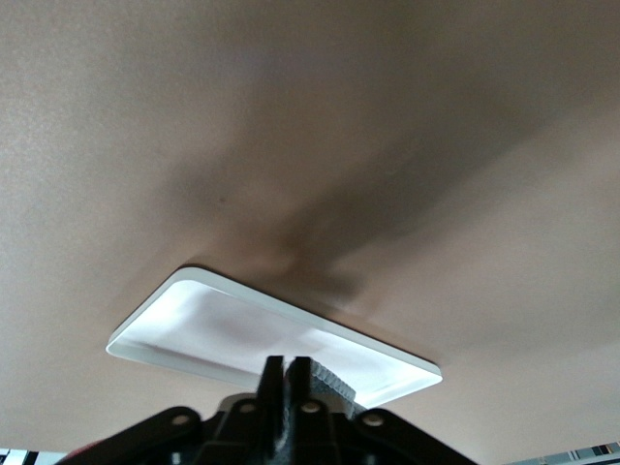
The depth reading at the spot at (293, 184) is 157 millimeters.
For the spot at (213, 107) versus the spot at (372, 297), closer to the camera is the spot at (213, 107).
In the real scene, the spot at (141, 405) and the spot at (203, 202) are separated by 268 millimeters, point to point.
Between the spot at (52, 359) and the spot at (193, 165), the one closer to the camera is the spot at (193, 165).
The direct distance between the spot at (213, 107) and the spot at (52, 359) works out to 238 millimeters.
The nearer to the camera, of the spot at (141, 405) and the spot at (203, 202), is the spot at (203, 202).
